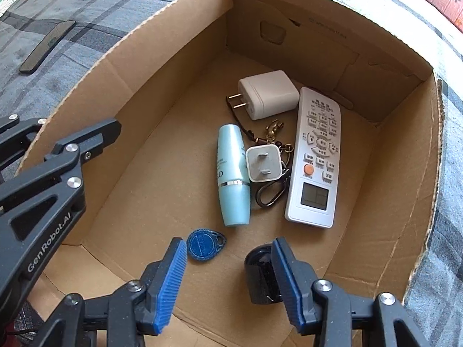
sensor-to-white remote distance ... 7.1 inches
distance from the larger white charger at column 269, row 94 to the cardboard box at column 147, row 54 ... 4.4 inches
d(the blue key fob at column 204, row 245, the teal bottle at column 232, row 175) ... 2.4 inches
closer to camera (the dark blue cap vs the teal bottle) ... the dark blue cap
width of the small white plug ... 1.1 inches
